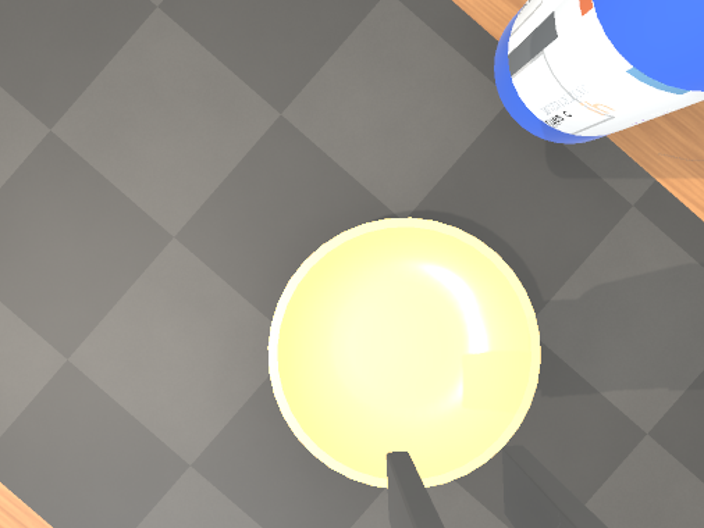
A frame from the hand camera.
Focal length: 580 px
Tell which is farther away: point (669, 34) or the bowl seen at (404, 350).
bowl seen at (404, 350)
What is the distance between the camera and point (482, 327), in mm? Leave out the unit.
204
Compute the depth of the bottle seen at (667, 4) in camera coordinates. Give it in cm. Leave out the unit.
12.0
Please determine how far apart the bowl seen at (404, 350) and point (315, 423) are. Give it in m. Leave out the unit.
0.039
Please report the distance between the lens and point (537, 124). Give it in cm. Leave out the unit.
19.8
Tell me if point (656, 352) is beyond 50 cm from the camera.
No.
